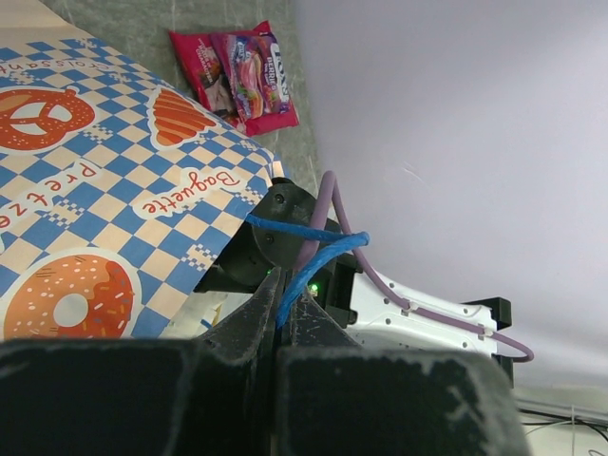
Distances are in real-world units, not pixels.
Q: How far is it from the point at (357, 90) over to the point at (192, 72)?
A: 17.5 in.
Q: How much distance separates the camera from the point at (192, 72)?
A: 20.8 in.
Q: What's the depth to the point at (20, 292)?
A: 5.8 in.
Q: What's the depth to the point at (226, 416)?
A: 2.1 in.
Q: depth from camera for the point at (357, 90)
A: 33.6 in.
Q: Determine the distance from the point at (226, 416) to the point at (441, 46).
A: 33.4 in.
Q: Estimate the distance between the camera and the point at (441, 46).
A: 29.3 in.
